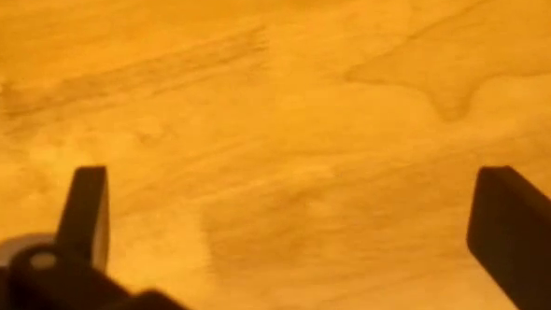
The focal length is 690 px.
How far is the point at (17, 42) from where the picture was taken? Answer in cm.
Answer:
31.1cm
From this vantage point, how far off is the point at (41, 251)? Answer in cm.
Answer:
11.1cm
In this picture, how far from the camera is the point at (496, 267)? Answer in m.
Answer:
0.162m
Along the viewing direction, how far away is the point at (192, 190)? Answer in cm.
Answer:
34.1cm
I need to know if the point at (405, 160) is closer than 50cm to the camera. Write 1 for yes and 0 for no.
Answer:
1
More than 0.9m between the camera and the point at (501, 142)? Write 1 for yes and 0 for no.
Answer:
0
